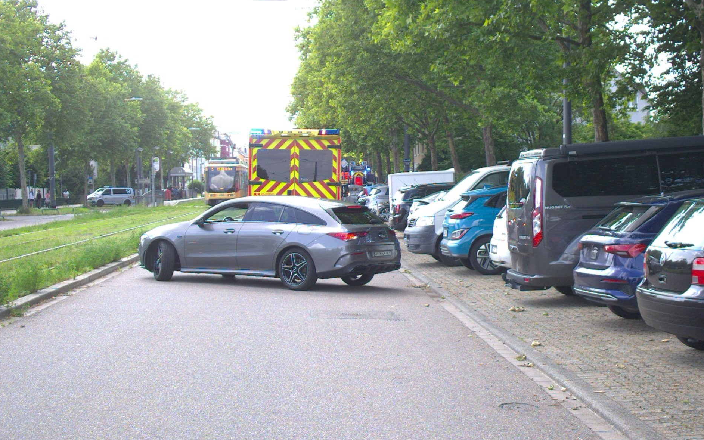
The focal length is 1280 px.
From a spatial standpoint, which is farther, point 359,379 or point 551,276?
point 551,276

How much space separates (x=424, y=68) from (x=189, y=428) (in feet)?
160

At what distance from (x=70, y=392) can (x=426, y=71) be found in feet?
175

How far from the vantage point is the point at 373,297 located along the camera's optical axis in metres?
18.5

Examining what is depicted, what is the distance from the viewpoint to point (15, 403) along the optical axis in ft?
30.0

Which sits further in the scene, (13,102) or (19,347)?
(13,102)

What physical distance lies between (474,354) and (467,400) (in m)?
2.71

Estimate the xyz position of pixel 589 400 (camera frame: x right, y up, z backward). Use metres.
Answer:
(1.76, -1.33, -9.45)

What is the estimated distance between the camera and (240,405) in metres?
9.14

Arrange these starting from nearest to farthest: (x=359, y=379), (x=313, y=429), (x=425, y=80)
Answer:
(x=313, y=429), (x=359, y=379), (x=425, y=80)

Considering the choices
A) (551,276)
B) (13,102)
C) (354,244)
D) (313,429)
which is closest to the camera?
(313,429)

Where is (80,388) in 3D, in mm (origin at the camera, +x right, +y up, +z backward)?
(-2079, -1277, -9788)

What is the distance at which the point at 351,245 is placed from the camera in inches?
756

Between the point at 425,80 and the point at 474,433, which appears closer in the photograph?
the point at 474,433

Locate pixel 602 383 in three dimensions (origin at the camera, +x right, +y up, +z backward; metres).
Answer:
(1.99, -1.29, -10.20)

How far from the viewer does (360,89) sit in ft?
199

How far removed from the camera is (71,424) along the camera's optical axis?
27.5ft

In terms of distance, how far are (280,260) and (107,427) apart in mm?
11607

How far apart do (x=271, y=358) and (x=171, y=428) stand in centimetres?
345

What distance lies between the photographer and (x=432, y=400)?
9495 mm

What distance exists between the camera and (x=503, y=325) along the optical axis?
48.1 ft

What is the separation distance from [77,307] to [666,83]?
30.3 meters

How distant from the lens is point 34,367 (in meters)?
10.9
